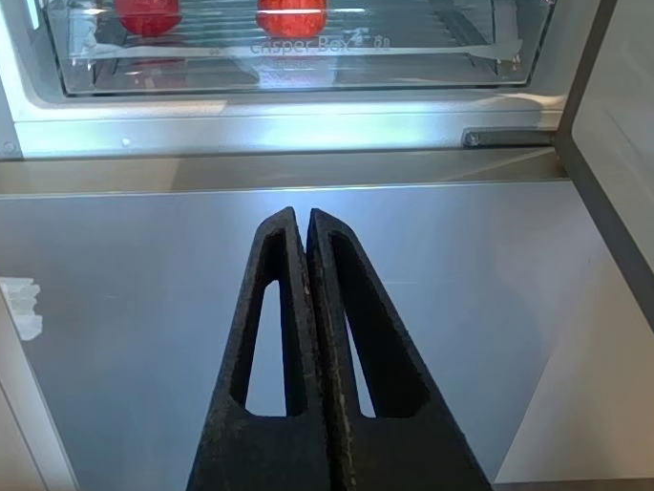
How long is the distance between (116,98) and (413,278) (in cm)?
35.1

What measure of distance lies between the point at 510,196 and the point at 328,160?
174mm

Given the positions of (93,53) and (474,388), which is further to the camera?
(474,388)

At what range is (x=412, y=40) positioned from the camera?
62.6cm

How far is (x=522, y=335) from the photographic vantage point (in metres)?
0.738

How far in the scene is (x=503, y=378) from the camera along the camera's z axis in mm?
786

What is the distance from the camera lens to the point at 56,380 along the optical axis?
709mm

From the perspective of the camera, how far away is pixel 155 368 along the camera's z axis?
0.708 metres

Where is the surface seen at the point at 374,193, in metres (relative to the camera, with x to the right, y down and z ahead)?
(0.043, -0.049, 0.586)

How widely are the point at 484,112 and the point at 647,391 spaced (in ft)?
1.857

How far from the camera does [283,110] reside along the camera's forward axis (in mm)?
597

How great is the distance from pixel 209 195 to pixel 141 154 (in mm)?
95

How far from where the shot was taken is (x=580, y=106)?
0.555m

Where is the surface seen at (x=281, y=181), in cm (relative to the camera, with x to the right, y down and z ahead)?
(-4.4, -6.0, 58.0)

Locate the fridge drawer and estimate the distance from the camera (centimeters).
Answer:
(297,8), 61.4 centimeters

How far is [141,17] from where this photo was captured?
22.10 inches
